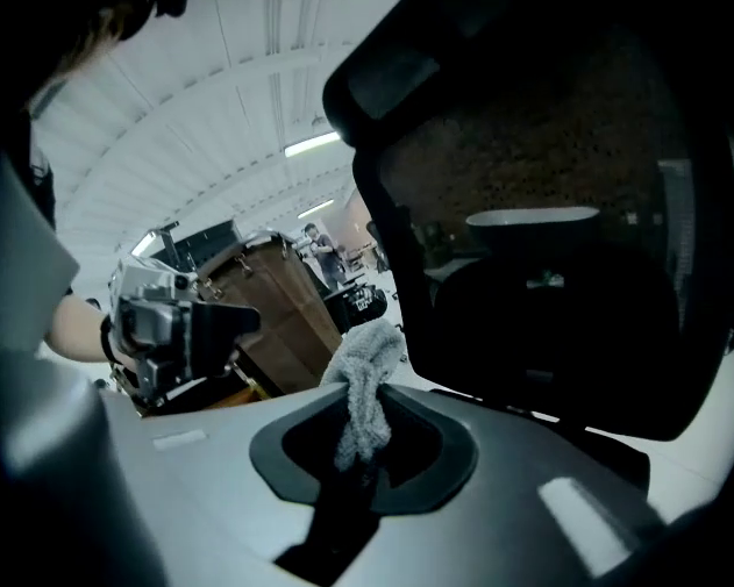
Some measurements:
Of pixel [365, 295] and pixel [246, 208], the more remote from the camera is pixel [246, 208].
The 3D distance between pixel [292, 174] and pixel [222, 214] comes to 1.66 m.
Of pixel [255, 166] and pixel [289, 169], the more remote from the camera is pixel [289, 169].
